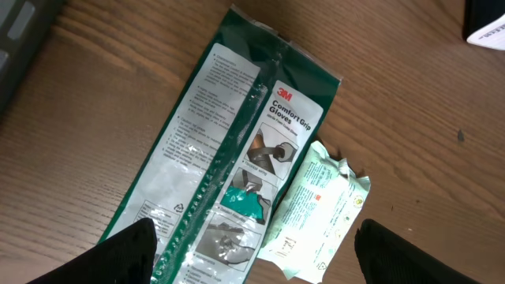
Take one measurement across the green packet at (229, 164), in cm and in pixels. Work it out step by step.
Actual size ≈ 13.0 cm
Edges: (162, 128), (282, 193)
Size in pixels = √((282 - 162)² + (193 - 128)²) = 136 px
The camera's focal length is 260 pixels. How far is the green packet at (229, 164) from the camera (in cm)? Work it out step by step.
Depth = focal length · actual size / size in pixels = 260 · 13.0 / 136 = 24.9 cm
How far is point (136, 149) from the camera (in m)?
0.235
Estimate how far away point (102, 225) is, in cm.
22.8
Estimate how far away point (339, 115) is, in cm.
28.7
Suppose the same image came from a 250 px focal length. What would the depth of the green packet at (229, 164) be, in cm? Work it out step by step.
Depth = focal length · actual size / size in pixels = 250 · 13.0 / 136 = 23.9 cm
